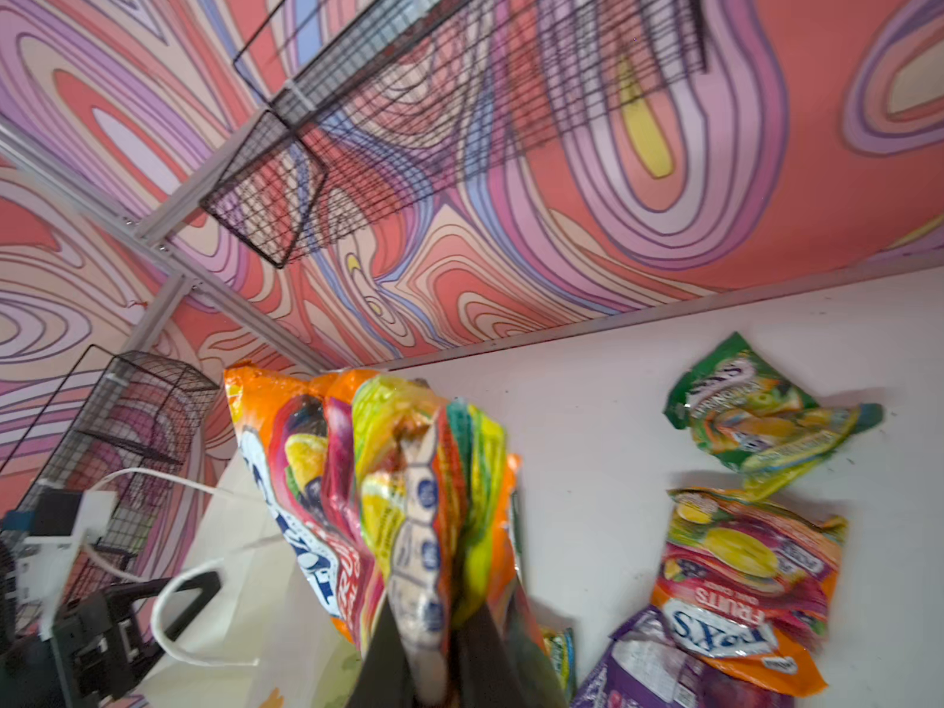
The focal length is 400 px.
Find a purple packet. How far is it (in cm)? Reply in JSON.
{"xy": [645, 674], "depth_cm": 33.1}
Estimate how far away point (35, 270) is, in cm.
59.4
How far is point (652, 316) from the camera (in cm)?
56.0
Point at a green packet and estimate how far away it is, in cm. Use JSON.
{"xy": [755, 421], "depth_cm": 37.4}
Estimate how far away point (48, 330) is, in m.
0.597
